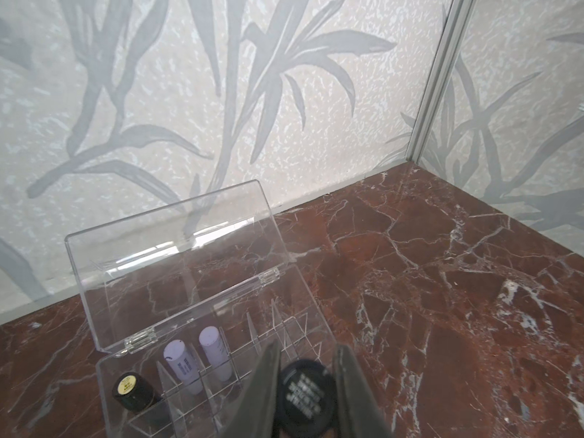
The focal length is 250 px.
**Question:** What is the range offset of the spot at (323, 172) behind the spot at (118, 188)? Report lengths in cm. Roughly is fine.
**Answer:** 20

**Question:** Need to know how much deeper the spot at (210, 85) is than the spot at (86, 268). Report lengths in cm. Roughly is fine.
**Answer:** 13

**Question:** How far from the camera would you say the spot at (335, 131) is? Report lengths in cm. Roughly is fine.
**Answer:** 51

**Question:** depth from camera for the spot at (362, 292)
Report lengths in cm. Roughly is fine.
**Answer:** 35

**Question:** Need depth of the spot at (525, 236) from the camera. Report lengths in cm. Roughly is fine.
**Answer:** 44

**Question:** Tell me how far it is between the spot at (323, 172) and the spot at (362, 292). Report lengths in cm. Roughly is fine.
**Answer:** 29

